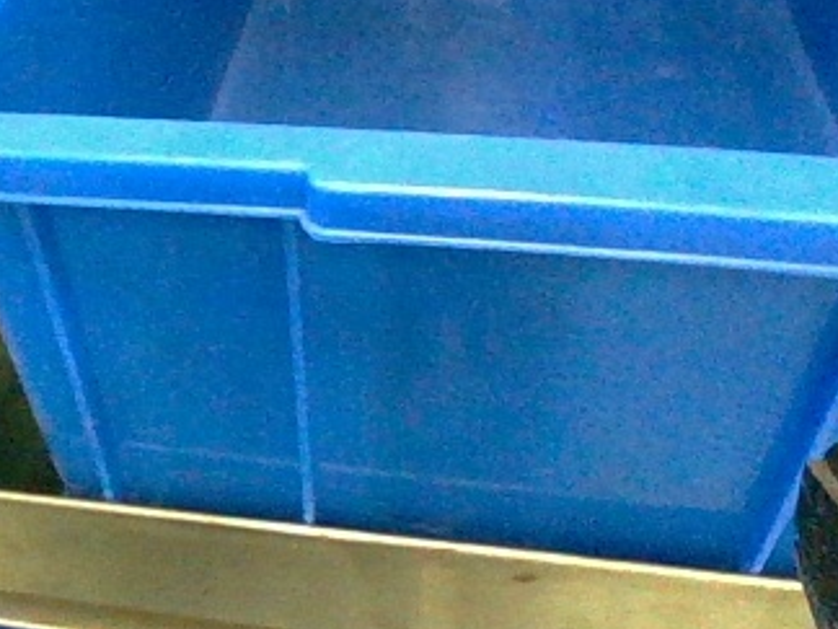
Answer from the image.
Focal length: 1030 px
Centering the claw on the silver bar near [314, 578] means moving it zero centimetres left and nineteen centimetres down.
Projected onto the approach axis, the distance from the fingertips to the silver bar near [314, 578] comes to fifteen centimetres.
